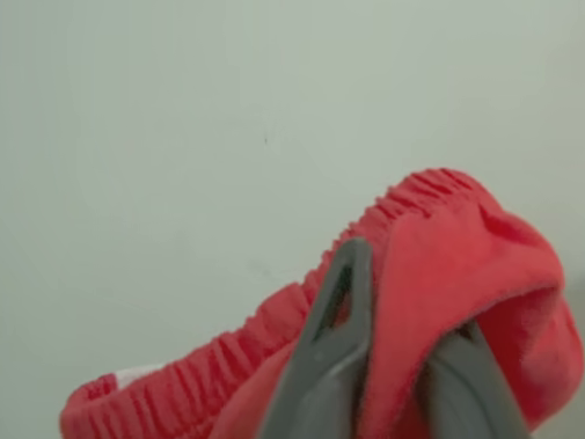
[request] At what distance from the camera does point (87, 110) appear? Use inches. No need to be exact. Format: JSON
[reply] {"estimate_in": 21}
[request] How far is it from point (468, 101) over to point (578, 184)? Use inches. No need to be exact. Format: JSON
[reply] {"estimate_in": 17}
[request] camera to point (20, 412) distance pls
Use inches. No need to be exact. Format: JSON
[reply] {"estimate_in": 23}
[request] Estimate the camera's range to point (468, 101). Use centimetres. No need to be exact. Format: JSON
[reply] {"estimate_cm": 80}
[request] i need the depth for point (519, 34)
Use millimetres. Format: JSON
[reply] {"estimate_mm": 817}
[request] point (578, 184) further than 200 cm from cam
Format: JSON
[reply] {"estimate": false}
